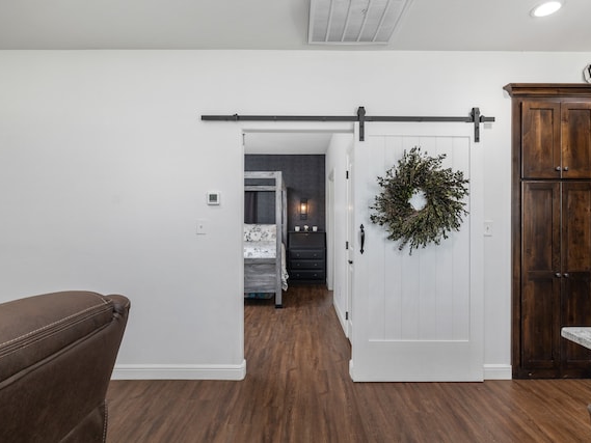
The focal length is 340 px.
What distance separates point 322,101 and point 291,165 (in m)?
4.38

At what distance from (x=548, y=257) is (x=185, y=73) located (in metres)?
3.24

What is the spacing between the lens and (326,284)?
6419 mm

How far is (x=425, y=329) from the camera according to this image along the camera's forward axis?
2.60 metres

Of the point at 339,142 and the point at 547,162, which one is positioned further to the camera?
the point at 339,142

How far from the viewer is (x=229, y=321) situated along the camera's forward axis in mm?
2699

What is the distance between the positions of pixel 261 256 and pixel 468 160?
10.2 feet

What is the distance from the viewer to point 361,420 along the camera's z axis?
2095mm

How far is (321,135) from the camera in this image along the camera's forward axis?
534cm

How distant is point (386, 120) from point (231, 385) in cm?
237

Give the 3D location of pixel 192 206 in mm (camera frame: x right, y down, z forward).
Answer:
(-820, -116, 2711)

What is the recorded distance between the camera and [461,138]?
259cm

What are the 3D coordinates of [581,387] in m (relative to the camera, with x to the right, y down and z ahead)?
(2.14, 1.24, 2.48)

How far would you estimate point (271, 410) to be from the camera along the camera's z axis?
2.23m

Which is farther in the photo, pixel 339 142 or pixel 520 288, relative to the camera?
pixel 339 142

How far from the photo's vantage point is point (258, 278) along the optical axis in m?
4.93

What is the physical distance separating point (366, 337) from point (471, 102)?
204 cm

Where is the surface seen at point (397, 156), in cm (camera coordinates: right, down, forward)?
(79, -51, 260)

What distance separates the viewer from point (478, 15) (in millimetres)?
2243

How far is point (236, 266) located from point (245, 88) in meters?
1.43

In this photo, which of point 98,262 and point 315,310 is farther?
point 315,310
